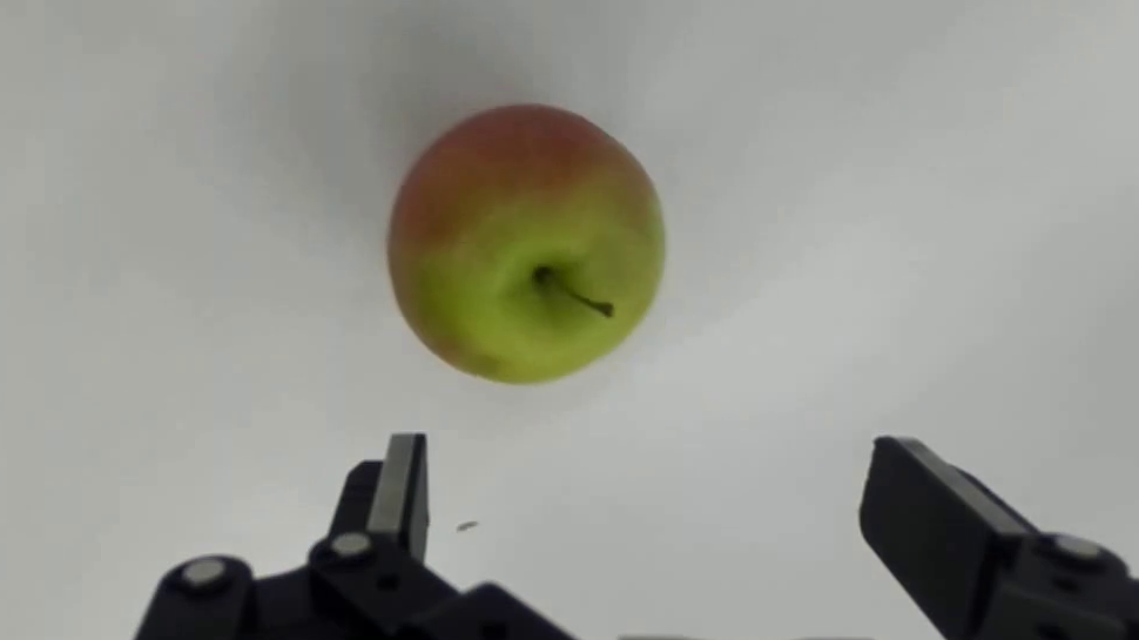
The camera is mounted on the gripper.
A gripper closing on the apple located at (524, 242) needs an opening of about 6.3 centimetres.
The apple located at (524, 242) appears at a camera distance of 16.9 centimetres.
